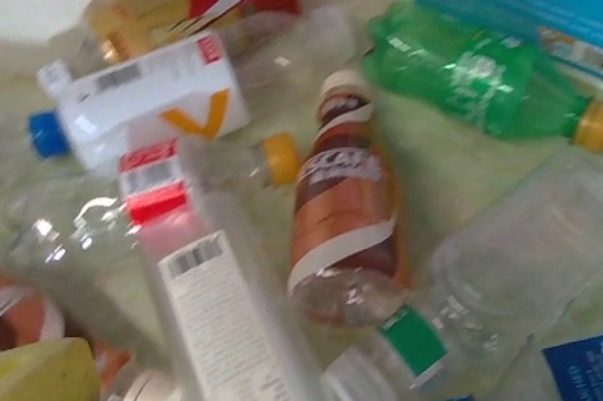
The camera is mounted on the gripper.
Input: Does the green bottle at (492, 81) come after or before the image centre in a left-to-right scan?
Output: After.
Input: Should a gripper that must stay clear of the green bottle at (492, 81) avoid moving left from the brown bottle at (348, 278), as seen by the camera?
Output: No.
